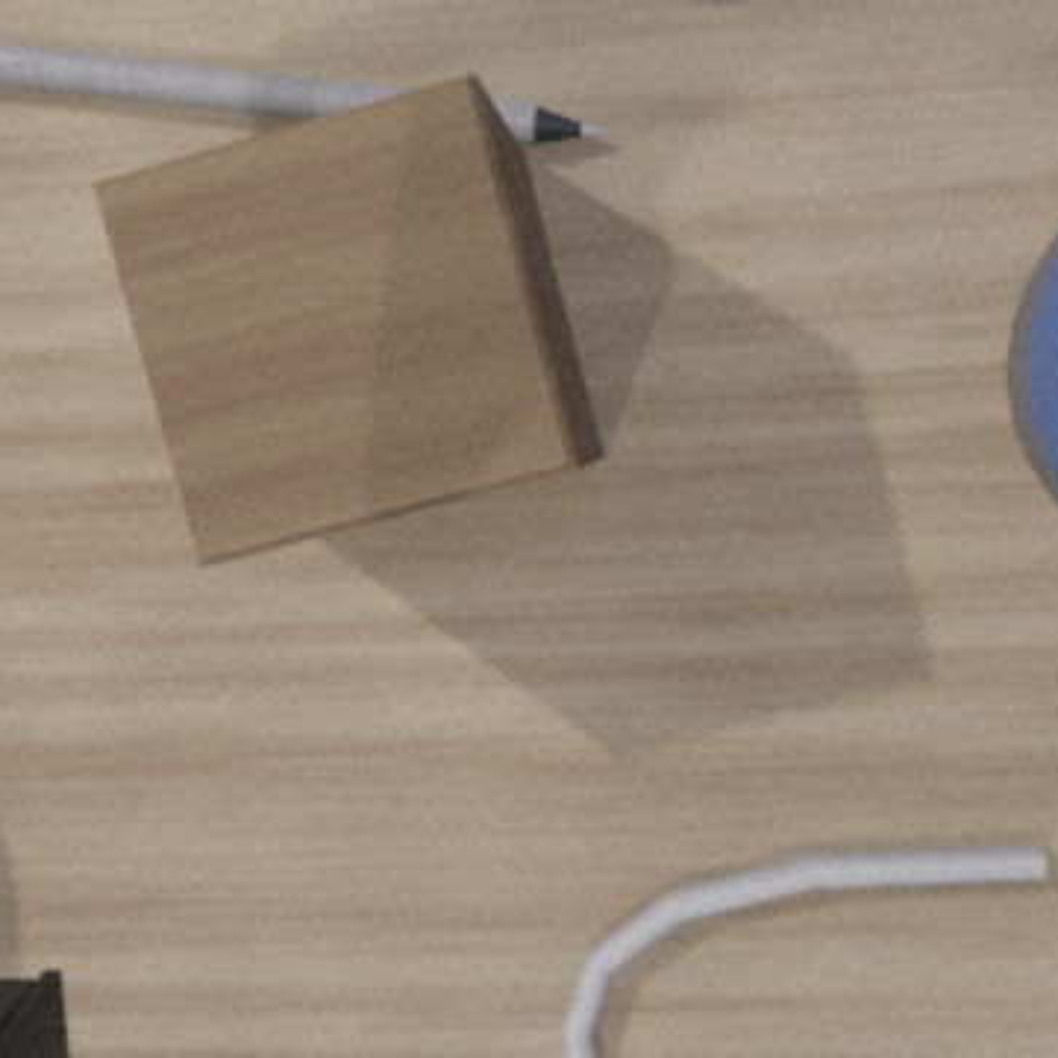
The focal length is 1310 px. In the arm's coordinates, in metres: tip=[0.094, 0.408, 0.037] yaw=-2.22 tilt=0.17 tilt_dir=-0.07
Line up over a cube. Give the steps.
Cube: at (351, 318)
Where the gripper would land: (717, 719)
Offset right in the picture ≈ -0.049 m
Offset up in the picture ≈ 0.065 m
Picture right, in the arm's axes = (cos(yaw), sin(yaw)) = (cos(-2.22), sin(-2.22)) = (-0.605, -0.797)
Picture up, in the arm's axes = (-sin(yaw), cos(yaw)) = (0.797, -0.605)
Move = offset right · picture right + offset up · picture up = -0.049 · (-0.605, -0.797) + 0.065 · (0.797, -0.605) = (0.081, 0.000) m
New position = tip + move = (0.094, 0.408) + (0.081, 0.000) = (0.175, 0.408) m
Distance to move = √(0.081² + 0.000²) = 0.081 m
Lined up before the move (within 0.02 m)? 0.081 ≥ 0.02, so no
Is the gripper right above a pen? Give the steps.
Pen: at (89, 72)
Where the gripper would land: (717, 719)
Offset right in the picture ≈ -0.104 m
Offset up in the picture ≈ 0.109 m
Picture right, in the arm's axes = (cos(yaw), sin(yaw)) = (cos(-2.22), sin(-2.22)) = (-0.605, -0.797)
Picture up, in the arm's axes = (-sin(yaw), cos(yaw)) = (0.797, -0.605)
Move = offset right · picture right + offset up · picture up = -0.104 · (-0.605, -0.797) + 0.109 · (0.797, -0.605) = (0.150, 0.017) m
New position = tip + move = (0.094, 0.408) + (0.150, 0.017) = (0.244, 0.425) m
Distance to move = √(0.150² + 0.017²) = 0.151 m
Lined up (within 0.02 m)? 0.151 ≥ 0.02, so no
